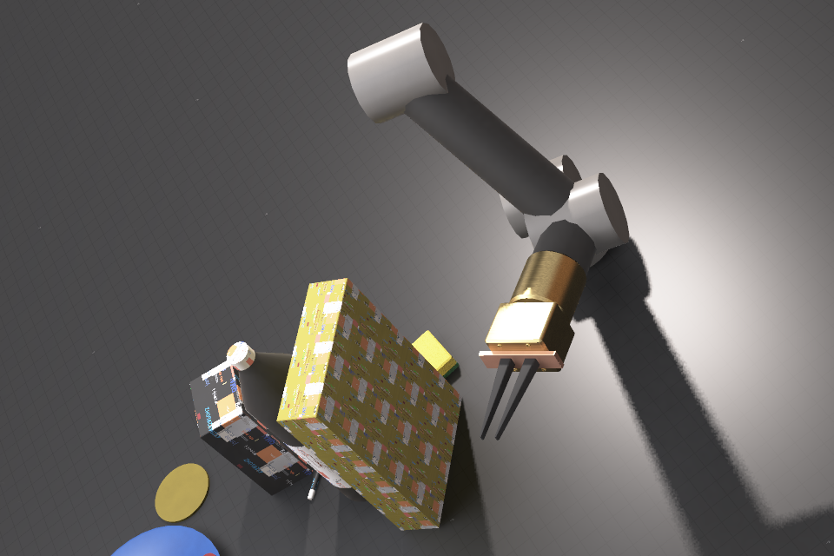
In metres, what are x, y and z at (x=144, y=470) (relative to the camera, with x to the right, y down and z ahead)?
(-0.387, 0.274, 2.443)

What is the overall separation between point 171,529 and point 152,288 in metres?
0.464

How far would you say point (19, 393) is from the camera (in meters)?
2.671

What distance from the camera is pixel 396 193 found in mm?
2496

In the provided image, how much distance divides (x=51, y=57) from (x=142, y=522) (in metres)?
1.094

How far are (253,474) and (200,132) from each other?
751mm

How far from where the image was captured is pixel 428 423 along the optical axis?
214.3 centimetres

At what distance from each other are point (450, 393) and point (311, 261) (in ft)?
1.323

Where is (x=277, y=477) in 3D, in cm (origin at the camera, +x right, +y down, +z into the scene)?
(-18.4, 26.4, 227.2)

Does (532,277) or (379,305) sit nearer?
(532,277)

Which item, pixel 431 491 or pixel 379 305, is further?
pixel 379 305

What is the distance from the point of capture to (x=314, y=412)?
1.930 metres

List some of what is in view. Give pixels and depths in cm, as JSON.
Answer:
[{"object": "coaster", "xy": [182, 493], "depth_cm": 237.7}]

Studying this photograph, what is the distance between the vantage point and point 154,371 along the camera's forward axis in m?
2.546

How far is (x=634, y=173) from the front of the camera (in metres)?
2.291

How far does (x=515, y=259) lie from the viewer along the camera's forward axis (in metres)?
2.312

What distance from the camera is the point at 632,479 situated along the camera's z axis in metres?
2.033

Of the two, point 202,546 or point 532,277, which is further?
point 202,546
